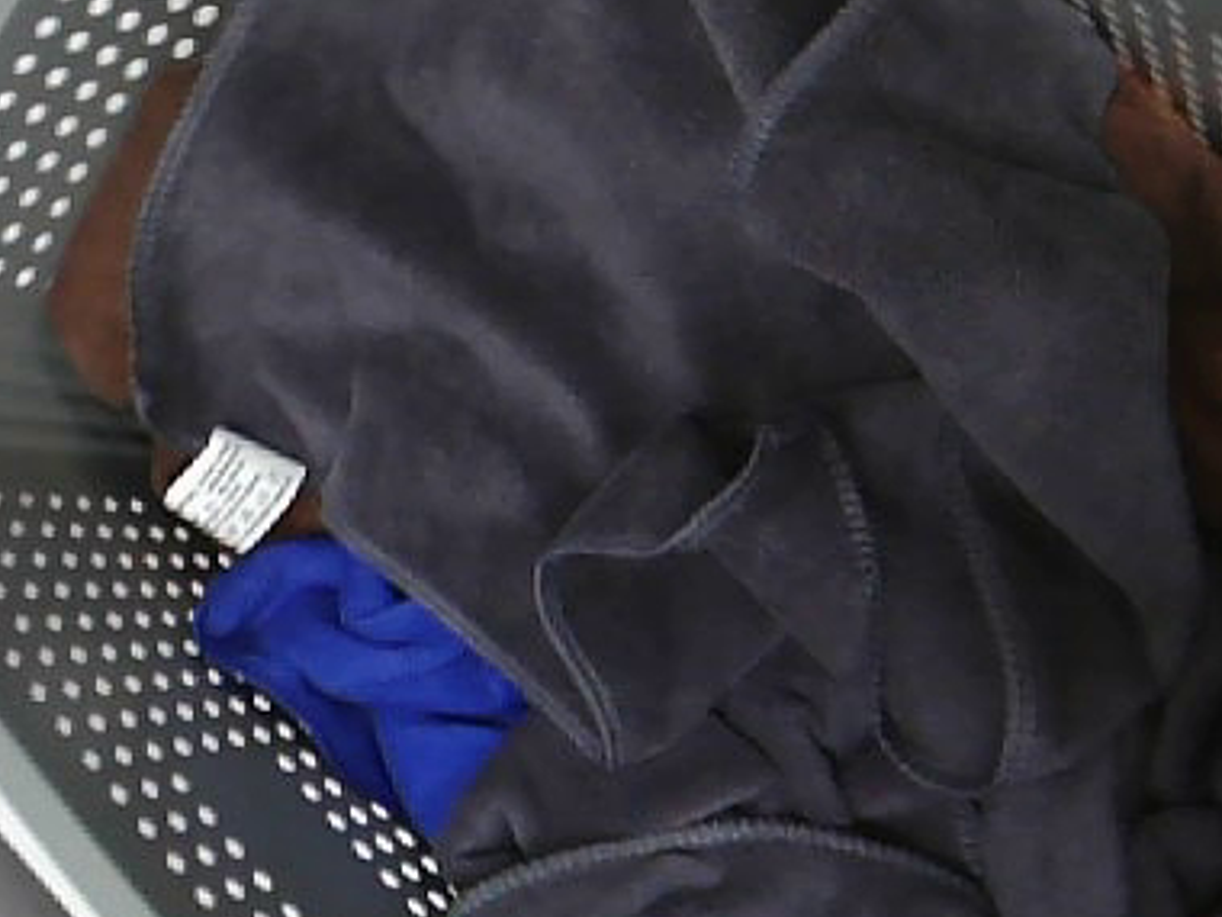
Query: If this image were displayed mirrored, would the bright blue cloth seen at (406,709) show up on the left or right half?
Result: right
Query: The bright blue cloth seen at (406,709) sits toward which compass direction, west or east, if this photo was taken with the camera level and looking south?
Result: east
